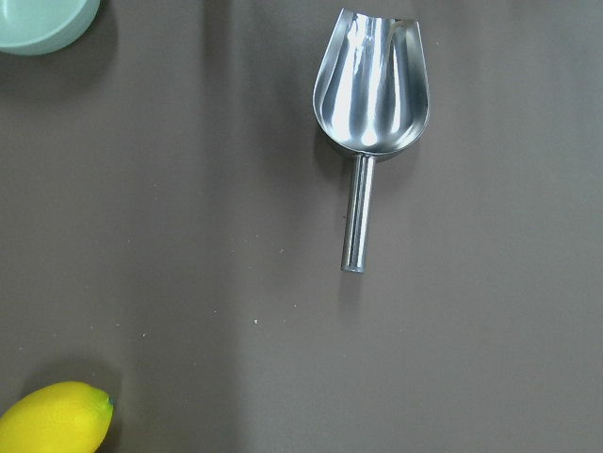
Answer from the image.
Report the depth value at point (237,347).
~0.381 m

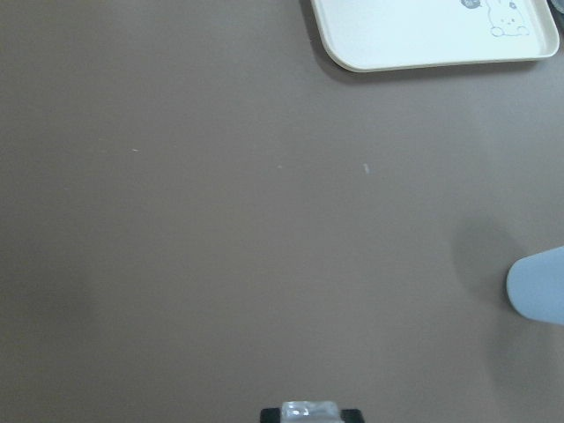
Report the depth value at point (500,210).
~0.402 m

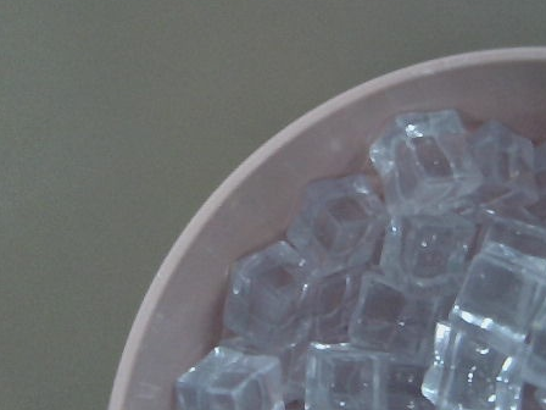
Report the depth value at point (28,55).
~0.264 m

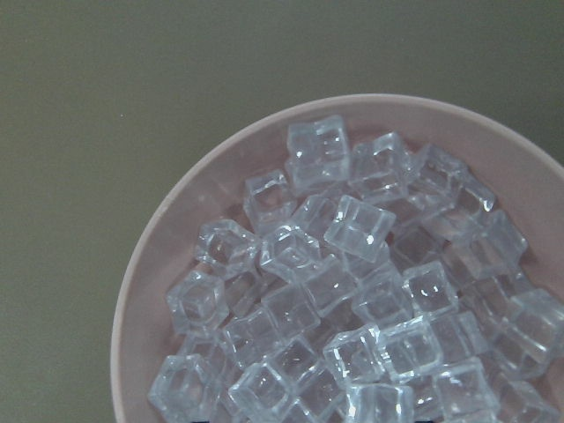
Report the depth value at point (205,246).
~0.196 m

